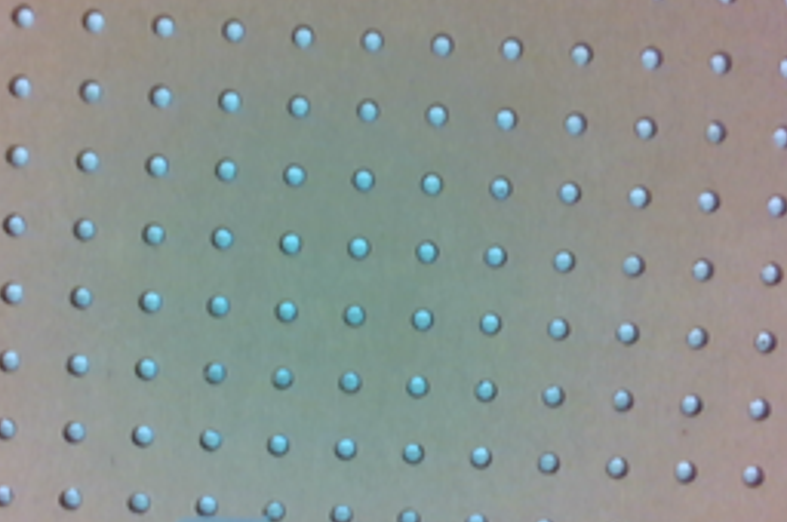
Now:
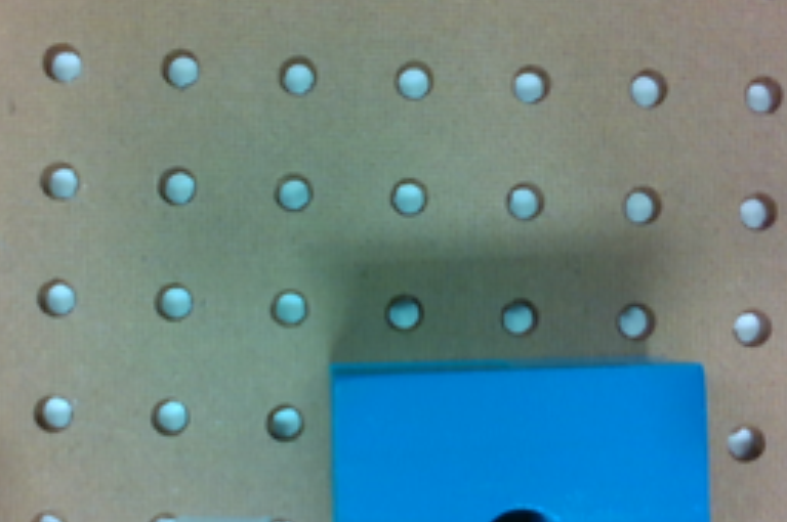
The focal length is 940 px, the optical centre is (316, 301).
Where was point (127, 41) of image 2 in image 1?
[180, 423]
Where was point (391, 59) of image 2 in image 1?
[333, 436]
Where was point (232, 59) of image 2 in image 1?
[240, 434]
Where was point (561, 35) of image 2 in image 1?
[431, 425]
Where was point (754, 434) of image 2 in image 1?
out of view
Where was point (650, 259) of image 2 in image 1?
out of view
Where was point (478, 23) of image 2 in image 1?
[383, 416]
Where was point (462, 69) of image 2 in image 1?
[374, 442]
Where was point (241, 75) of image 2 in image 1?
[245, 443]
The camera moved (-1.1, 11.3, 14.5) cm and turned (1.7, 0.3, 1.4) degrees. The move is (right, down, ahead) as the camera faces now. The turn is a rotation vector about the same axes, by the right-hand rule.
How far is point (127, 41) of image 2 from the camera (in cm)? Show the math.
Same point in image 1: (180, 423)
Lens distortion: small
With the camera's turn undone = (180, 423) rotated by (-1.7, -0.3, -1.4) degrees = (178, 455)
Parallax in y = 455 - 41 = 414 px
Pixels from centre = 455 - 301 = 154 px
Depth = (focal length * move down - pixels from centre * move ahead) / parallax = (940 * 11.3 - 154 * 14.5) / 414 = (10622 - 2233) / 414 = 8389 / 414 = 20.3 cm
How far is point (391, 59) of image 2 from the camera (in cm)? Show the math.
Same point in image 1: (333, 436)
Lens distortion: small
With the camera's turn undone = (333, 436) rotated by (-1.7, -0.3, -1.4) degrees = (332, 464)
Parallax in y = 464 - 59 = 405 px
Pixels from centre = 464 - 301 = 163 px
Depth = (focal length * move down - pixels from centre * move ahead) / parallax = (940 * 11.3 - 163 * 14.5) / 405 = (10622 - 2363.5) / 405 = 8258.5 / 405 = 20.4 cm
